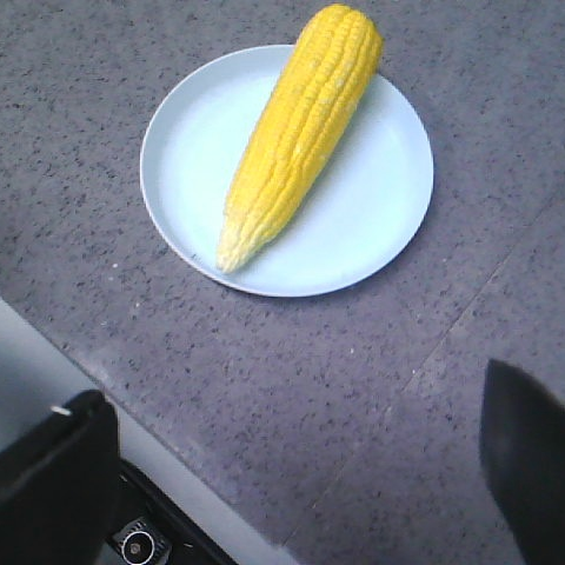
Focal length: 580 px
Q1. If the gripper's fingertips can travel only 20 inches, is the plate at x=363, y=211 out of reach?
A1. No

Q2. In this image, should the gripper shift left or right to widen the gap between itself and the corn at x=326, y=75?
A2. Left

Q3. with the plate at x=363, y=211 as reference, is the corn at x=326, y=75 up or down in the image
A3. Up

